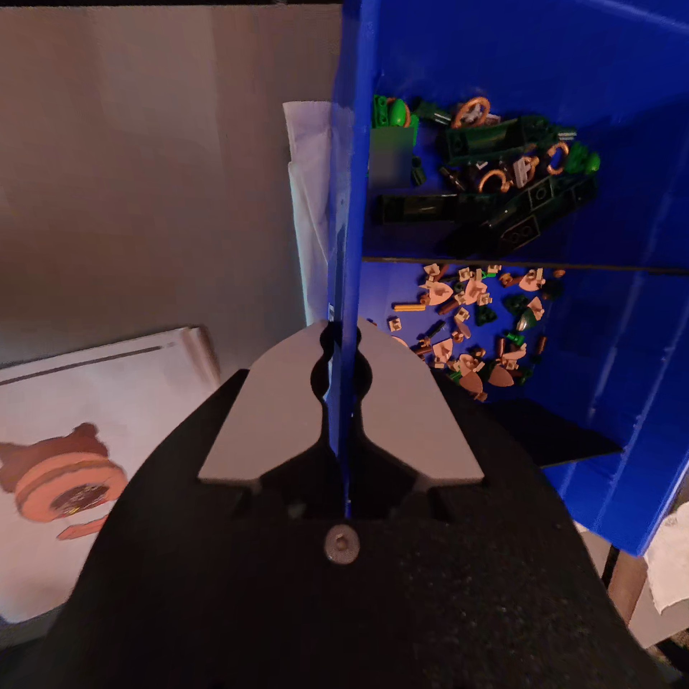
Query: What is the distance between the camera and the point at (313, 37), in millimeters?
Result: 149 millimeters
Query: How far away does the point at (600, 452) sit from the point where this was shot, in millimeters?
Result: 186 millimeters
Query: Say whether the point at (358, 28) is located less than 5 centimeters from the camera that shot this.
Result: Nope
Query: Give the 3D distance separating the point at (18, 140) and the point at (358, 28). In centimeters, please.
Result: 16.8 centimeters
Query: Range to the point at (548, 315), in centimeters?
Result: 22.9 centimeters
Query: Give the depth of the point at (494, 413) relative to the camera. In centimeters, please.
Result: 22.5 centimeters
